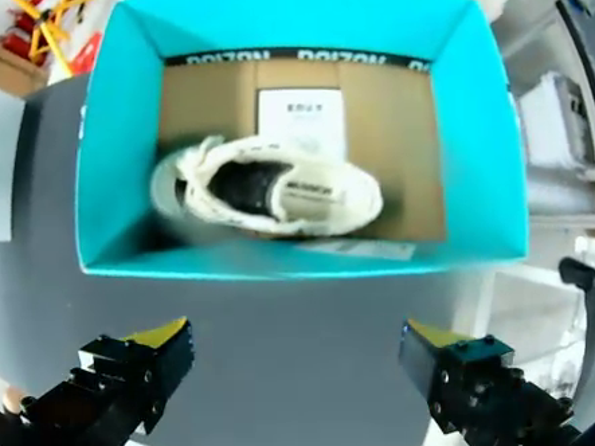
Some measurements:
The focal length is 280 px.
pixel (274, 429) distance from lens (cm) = 34.9
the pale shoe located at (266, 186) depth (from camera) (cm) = 26.4
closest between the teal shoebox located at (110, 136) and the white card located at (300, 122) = teal shoebox
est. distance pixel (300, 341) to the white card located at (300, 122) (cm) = 28.1
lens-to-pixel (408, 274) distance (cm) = 34.9
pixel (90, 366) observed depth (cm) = 6.3
